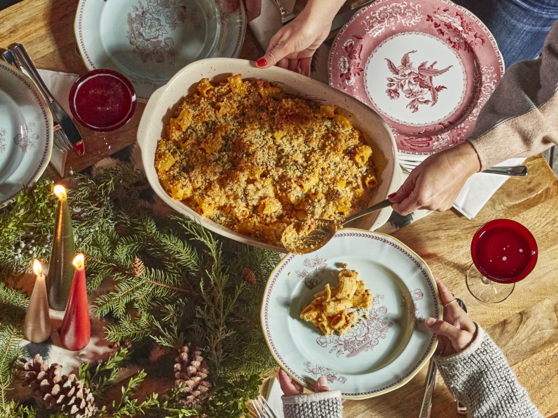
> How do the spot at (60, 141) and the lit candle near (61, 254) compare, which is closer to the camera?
the lit candle near (61, 254)
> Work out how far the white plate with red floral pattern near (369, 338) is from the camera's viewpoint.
approximately 1.037m
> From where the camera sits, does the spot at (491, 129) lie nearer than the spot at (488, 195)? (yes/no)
yes
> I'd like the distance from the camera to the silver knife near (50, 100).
approximately 1.046m
